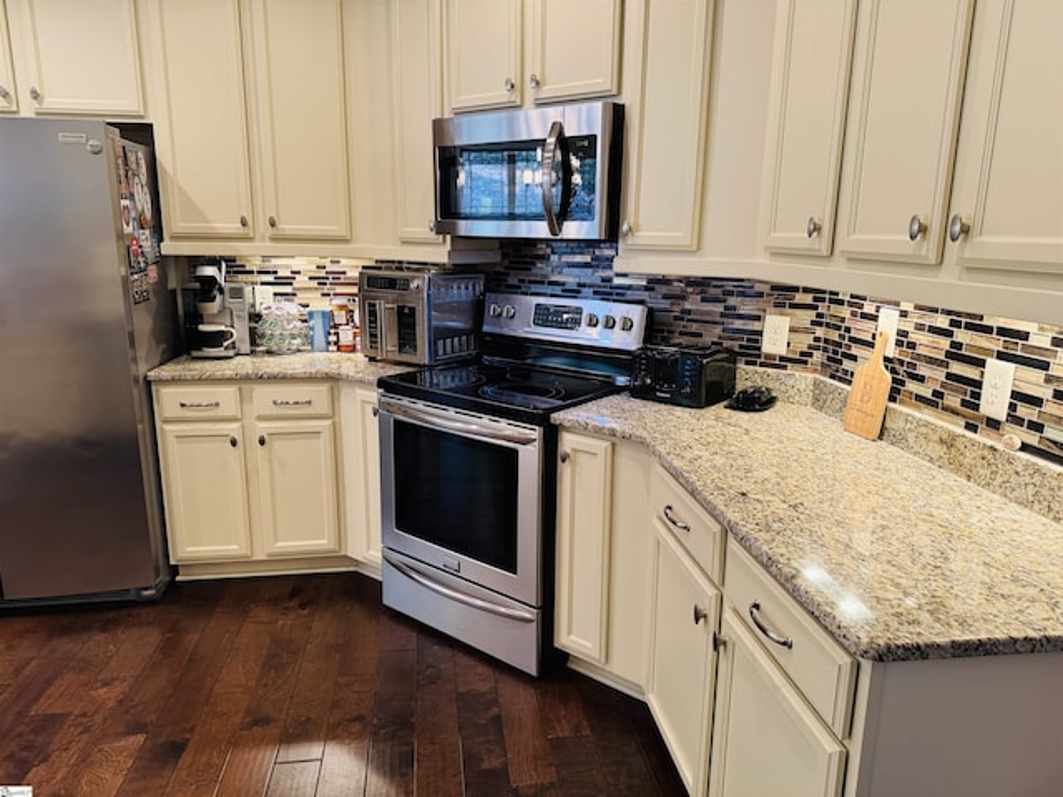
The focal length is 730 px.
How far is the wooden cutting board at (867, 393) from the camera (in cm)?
194.9
